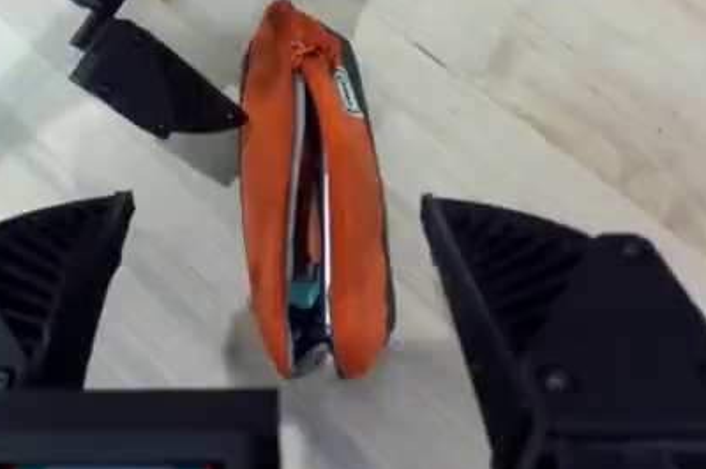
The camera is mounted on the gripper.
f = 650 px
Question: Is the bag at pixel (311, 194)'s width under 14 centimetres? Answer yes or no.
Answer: Yes

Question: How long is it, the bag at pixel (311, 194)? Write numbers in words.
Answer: Twenty centimetres

